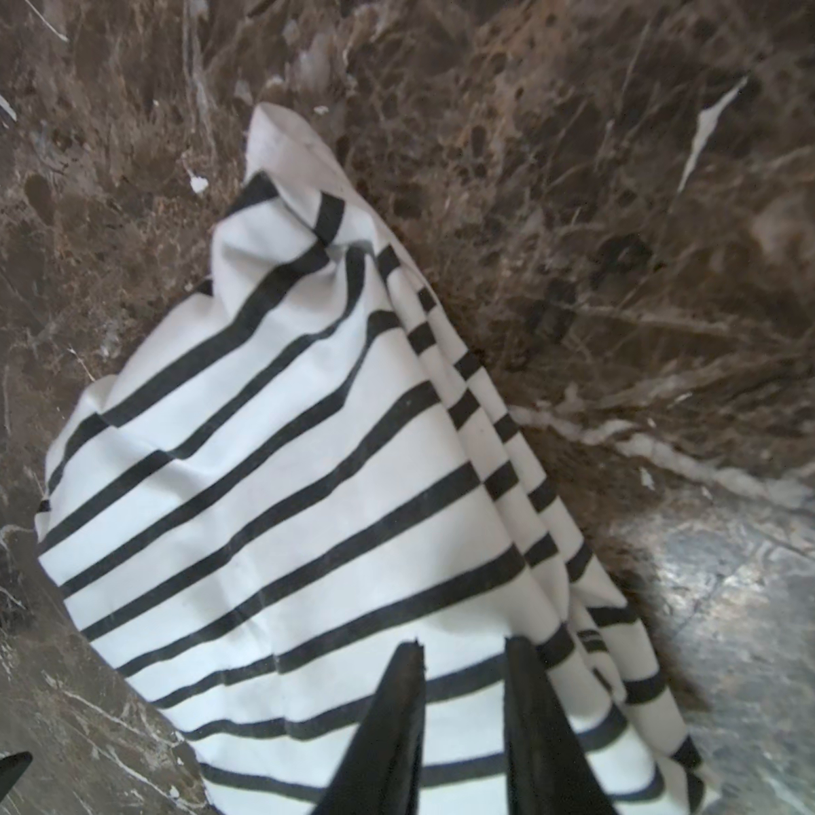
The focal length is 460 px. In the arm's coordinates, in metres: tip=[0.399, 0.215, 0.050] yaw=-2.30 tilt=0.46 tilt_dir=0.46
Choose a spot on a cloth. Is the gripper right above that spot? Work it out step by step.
Cloth: pixel (303, 504)
Going straight down, the gripper lands at: (498, 605)
Gap right in the picture ≈ -0.062 m
Gap up in the picture ≈ 0.011 m
Picture right, in the arm's axes = (cos(yaw), sin(yaw)) = (cos(-2.30), sin(-2.30)) = (-0.666, -0.746)
Picture up, in the arm's axes = (-sin(yaw), cos(yaw)) = (0.746, -0.666)
Move = gap right * picture right + gap up * picture up = -0.062 * (-0.666, -0.746) + 0.011 * (0.746, -0.666) = (0.049, 0.039) m
New position = tip + move = (0.399, 0.215) + (0.049, 0.039) = (0.448, 0.254) m
Length of the move = sqrt(0.049^2 + 0.039^2) = 0.063 m
Lined up (within 0.02 m)? 0.063 >= 0.02, so no
